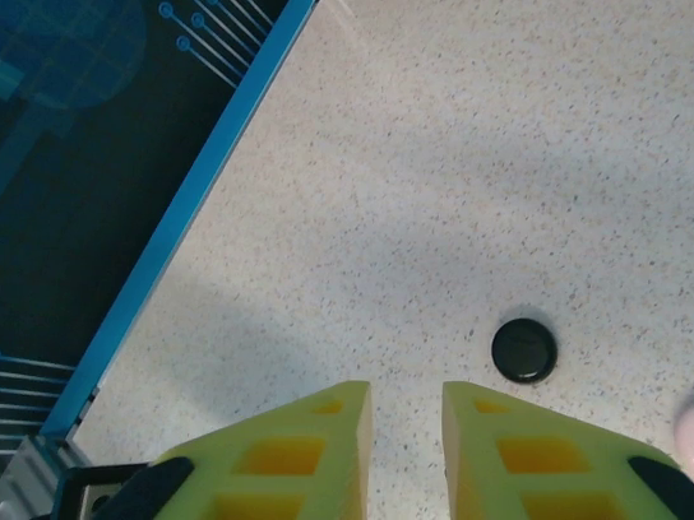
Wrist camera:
If I poke the shut black round case at pixel [524, 351] on its left side, will it slide toward the centre of the photo? no
To get the shut black round case at pixel [524, 351] centred in the shot as soon as possible, should the camera turn left or right? right
